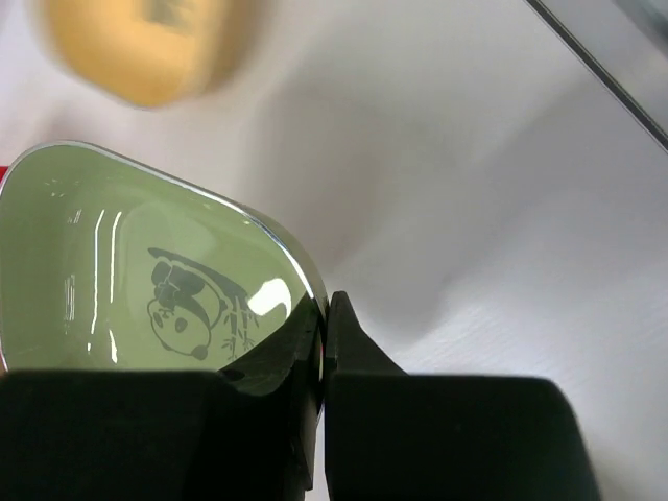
I want the one farther from the camera, the spot at pixel column 526, row 96 or the spot at pixel column 392, row 239. -> spot at pixel column 392, row 239
Tell which is farther away: the spot at pixel column 84, row 75 or the spot at pixel column 323, row 303. -> spot at pixel column 84, row 75
Need depth of the yellow plate seen at column 146, row 48 from the camera. Use cm. No need to be exact. Leave out the unit. -> 26
How far from the camera would you say the spot at pixel column 638, row 39 is (cm)? No need to be exact. Leave out the unit. -> 17
Is the spot at pixel column 615, row 261 more distant from the camera than 8 centimetres? -> Yes
how far away is the spot at pixel column 459, row 227 from the camera in this shot
Use cm. No need to be exact. Leave out the unit. -> 21
